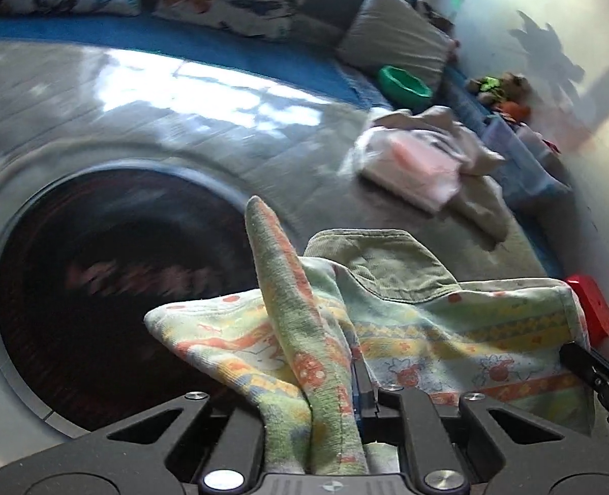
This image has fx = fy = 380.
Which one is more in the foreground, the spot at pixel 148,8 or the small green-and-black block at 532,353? Not in this picture
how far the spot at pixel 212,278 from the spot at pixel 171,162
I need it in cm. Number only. 12.8
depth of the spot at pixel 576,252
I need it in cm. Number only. 141.2
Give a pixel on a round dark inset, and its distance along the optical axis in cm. 119,278, 24.5 cm
